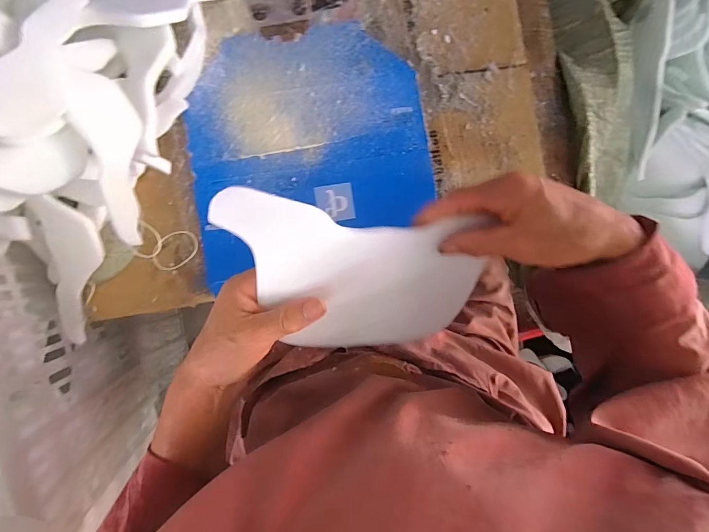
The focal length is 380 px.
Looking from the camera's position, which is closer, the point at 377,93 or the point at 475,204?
the point at 475,204

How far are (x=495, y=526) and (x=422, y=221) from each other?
0.21 m

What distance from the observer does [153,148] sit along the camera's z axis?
0.40 metres

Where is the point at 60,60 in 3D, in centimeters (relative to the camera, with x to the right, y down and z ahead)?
(-26.5, -18.5, 33.9)

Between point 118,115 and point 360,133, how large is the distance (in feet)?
0.87

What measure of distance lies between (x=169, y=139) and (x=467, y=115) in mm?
378

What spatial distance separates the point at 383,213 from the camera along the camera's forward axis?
481 millimetres

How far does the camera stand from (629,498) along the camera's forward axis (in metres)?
0.20

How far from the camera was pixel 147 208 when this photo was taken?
475 mm

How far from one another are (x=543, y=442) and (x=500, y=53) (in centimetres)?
46.4

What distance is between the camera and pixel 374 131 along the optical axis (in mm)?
479

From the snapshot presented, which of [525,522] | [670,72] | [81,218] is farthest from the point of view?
[670,72]

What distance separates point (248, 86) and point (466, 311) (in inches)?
16.34

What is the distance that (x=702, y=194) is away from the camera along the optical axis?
2.067 feet

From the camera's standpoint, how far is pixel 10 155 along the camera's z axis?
1.066 feet

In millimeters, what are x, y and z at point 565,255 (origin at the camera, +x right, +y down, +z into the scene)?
(155, -8, 276)

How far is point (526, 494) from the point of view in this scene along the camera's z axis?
204 mm

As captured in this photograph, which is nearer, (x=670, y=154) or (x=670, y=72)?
(x=670, y=72)

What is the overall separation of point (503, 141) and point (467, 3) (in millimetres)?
190

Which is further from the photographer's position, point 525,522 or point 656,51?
point 656,51

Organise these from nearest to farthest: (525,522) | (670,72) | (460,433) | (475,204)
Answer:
(525,522) → (460,433) → (475,204) → (670,72)

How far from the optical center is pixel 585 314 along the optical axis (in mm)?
317

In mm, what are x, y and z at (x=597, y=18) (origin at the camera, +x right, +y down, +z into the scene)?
(328, -334, 506)
